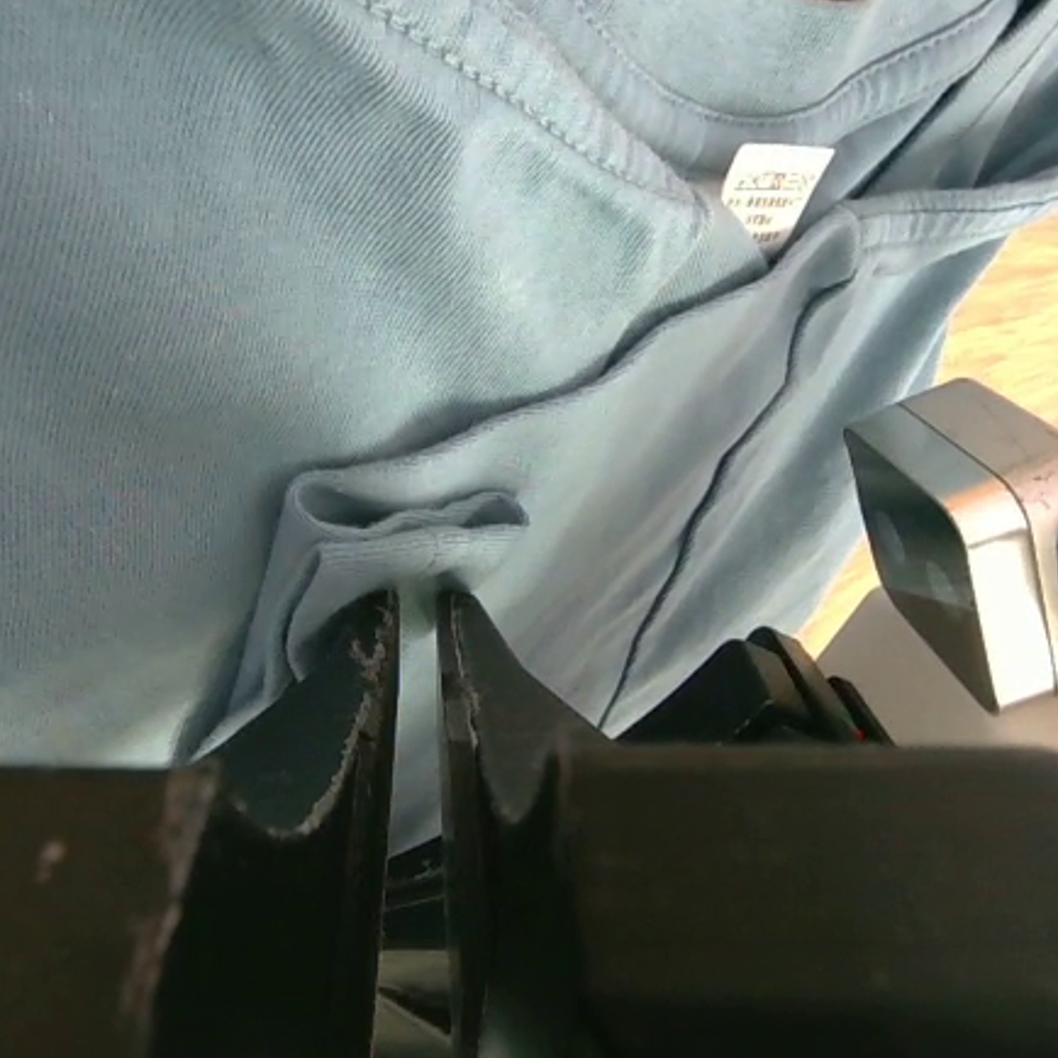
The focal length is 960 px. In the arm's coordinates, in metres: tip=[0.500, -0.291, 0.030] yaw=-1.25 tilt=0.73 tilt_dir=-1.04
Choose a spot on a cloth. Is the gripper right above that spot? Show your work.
Cloth: pixel (205, 264)
Spot straight below the gripper: (407, 582)
Gap right in the picture ≈ -0.025 m
Gap up in the picture ≈ 0.065 m
Picture right, in the arm's axes = (cos(yaw), sin(yaw)) = (cos(-1.25), sin(-1.25)) = (0.315, -0.949)
Picture up, in the arm's axes = (-sin(yaw), cos(yaw)) = (0.949, 0.315)
Move = gap right * picture right + gap up * picture up = -0.025 * (0.315, -0.949) + 0.065 * (0.949, 0.315) = (0.054, 0.044) m
New position = tip + move = (0.500, -0.291) + (0.054, 0.044) = (0.554, -0.247) m
Length of the move = sqrt(0.054^2 + 0.044^2) = 0.070 m
Lined up (within 0.02 m)? 0.070 >= 0.02, so no
